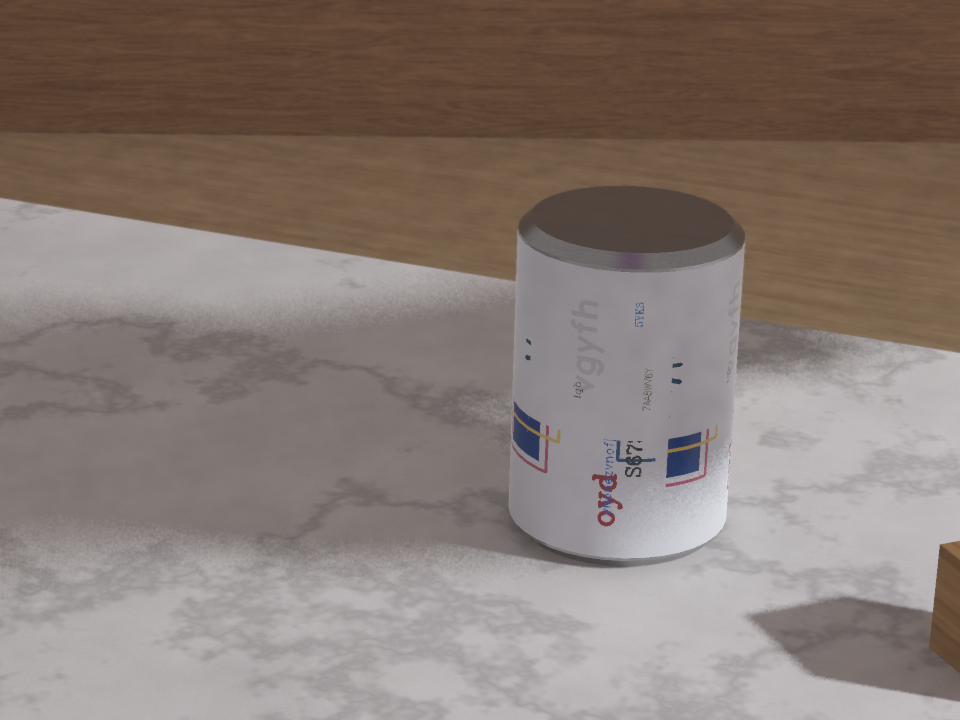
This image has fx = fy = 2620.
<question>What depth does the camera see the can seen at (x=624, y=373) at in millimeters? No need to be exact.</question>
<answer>835 mm</answer>
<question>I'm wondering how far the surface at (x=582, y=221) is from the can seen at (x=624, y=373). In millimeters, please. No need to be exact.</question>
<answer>53 mm</answer>
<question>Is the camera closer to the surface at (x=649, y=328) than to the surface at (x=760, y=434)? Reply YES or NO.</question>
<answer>YES</answer>
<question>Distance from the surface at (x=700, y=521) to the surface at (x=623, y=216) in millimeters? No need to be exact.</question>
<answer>104 mm</answer>
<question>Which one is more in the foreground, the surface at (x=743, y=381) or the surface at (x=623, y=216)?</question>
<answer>The surface at (x=623, y=216)</answer>
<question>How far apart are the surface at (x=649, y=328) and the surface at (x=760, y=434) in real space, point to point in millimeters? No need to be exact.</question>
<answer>152 mm</answer>
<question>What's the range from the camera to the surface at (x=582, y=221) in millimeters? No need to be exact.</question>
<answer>850 mm</answer>
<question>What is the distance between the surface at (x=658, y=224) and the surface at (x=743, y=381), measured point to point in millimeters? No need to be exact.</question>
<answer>178 mm</answer>
